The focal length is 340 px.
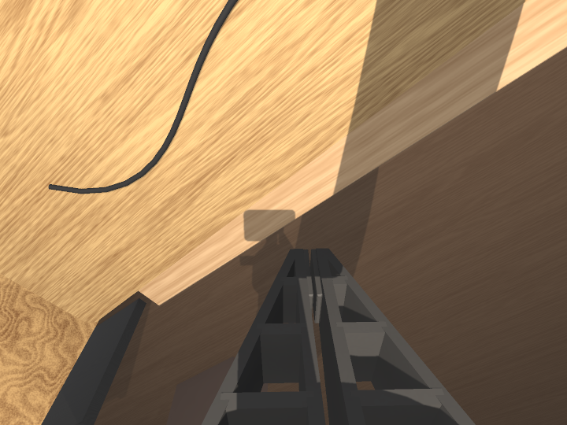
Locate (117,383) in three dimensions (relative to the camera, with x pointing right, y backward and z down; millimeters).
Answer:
(-1096, -2241, 1132)

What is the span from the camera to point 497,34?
31.1 centimetres

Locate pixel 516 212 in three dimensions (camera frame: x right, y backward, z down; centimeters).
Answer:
(105.8, -153.6, 0.2)

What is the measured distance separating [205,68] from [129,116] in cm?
9.4

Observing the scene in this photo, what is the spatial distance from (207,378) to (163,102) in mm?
2120

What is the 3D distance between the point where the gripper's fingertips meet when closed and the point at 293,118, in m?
0.26

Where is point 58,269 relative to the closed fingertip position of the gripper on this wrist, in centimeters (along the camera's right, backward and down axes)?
(-31.3, -34.6, 6.0)

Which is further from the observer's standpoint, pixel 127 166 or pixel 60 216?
pixel 60 216

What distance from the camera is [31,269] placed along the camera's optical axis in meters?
0.46

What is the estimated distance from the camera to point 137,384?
224.8cm

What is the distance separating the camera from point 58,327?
596mm

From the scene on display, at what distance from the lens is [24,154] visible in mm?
369

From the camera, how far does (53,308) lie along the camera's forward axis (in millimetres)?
605

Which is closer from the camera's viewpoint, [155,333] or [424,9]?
[424,9]

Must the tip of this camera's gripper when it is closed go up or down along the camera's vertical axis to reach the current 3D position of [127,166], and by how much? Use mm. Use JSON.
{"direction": "up", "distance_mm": 68}

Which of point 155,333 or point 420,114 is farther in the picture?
point 155,333

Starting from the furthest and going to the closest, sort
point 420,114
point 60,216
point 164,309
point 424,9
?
point 164,309 → point 60,216 → point 420,114 → point 424,9

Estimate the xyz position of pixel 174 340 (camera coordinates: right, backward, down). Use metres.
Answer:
(-0.645, -2.004, 0.757)

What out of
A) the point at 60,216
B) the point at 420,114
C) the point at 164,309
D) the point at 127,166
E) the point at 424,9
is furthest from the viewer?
the point at 164,309

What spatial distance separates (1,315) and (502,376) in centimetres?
270.0

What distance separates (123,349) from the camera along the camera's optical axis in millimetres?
1577

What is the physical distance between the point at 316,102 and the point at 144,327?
1959 mm

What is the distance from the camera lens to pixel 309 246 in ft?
5.35

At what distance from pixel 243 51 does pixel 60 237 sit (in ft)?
1.07

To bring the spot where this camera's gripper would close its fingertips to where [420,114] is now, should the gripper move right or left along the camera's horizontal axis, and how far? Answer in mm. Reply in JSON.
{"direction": "right", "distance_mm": 134}

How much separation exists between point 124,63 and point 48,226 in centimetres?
23.4

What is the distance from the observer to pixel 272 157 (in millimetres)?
373
